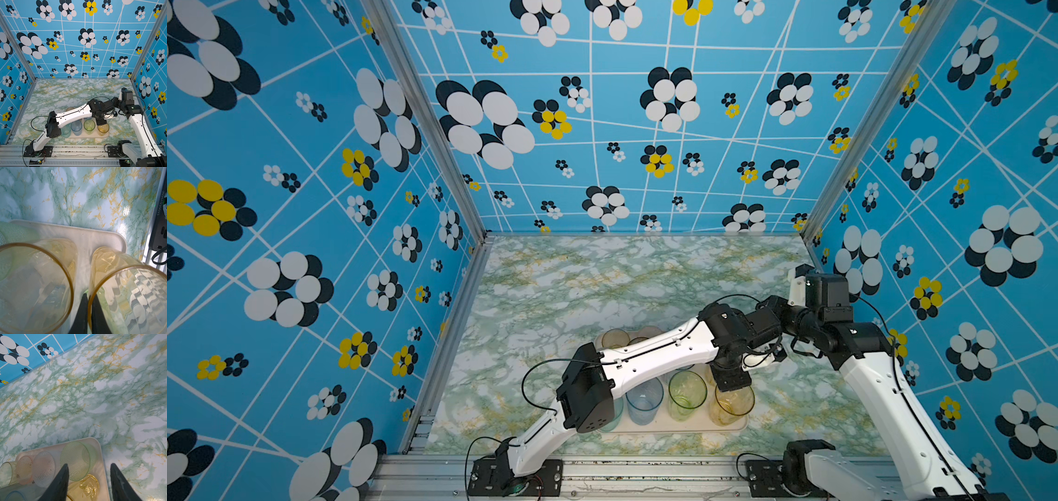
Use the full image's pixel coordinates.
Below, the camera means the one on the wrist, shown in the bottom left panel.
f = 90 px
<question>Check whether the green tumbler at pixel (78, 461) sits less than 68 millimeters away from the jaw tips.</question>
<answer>no</answer>
